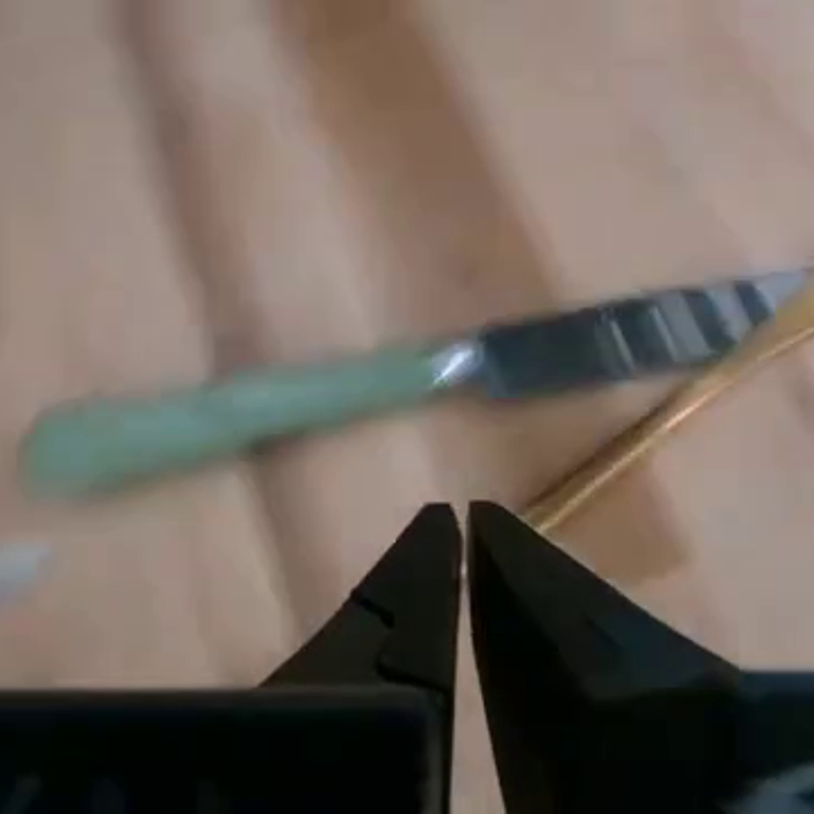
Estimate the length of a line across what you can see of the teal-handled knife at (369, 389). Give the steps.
True size ≈ 18.4 cm
Opposite edges: (24, 459), (773, 309)
Size in the image = √((773 − 24)² + (459 − 309)²) = 764 px
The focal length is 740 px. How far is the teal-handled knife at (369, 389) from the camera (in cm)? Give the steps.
Depth = focal length × true size / size in the image = 740 × 18.4 / 764 = 17.8 cm
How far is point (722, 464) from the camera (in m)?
0.162
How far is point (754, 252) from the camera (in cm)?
17.4
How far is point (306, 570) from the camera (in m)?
0.165
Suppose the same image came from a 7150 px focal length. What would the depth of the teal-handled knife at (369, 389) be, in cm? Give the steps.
Depth = focal length × true size / size in the image = 7150 × 18.4 / 764 = 172.2 cm
